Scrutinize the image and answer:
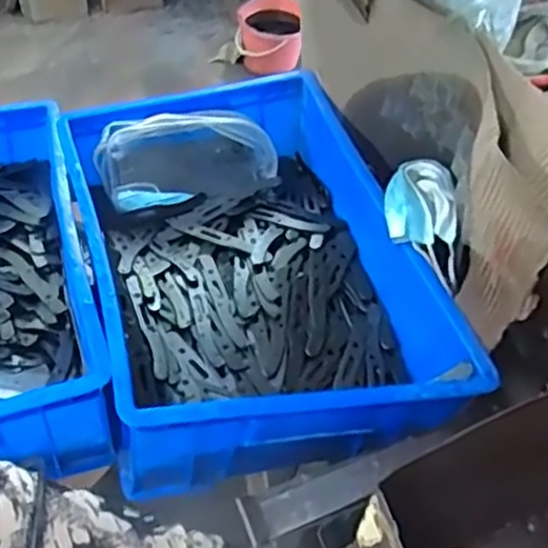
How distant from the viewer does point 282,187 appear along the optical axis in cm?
80.8

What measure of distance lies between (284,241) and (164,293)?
14.5cm

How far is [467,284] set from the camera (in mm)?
611

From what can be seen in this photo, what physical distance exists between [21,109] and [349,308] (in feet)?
1.428

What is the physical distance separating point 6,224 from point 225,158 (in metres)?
0.269

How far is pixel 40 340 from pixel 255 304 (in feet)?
0.729

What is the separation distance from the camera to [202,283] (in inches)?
28.77

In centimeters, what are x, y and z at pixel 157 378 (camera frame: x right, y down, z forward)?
(-10.9, 9.4, 64.3)

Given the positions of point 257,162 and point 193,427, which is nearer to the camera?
point 193,427

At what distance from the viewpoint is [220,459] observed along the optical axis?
617mm

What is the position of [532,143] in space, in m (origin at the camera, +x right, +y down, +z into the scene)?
(0.176, -0.093, 0.506)

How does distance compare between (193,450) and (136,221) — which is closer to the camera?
(193,450)

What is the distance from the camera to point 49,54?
2.074 metres

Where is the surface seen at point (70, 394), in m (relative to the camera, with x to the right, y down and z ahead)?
(-0.157, 0.093, 0.532)

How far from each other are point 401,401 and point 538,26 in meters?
0.324

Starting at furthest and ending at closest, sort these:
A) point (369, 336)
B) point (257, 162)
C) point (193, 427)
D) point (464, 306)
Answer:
point (257, 162), point (369, 336), point (464, 306), point (193, 427)

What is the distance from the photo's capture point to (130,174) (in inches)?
32.43

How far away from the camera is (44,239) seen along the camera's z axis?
2.417 feet

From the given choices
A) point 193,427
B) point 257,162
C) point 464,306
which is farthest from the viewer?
point 257,162

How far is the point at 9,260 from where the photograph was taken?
2.372 feet

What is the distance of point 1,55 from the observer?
6.719 feet

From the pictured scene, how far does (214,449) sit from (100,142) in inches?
14.52
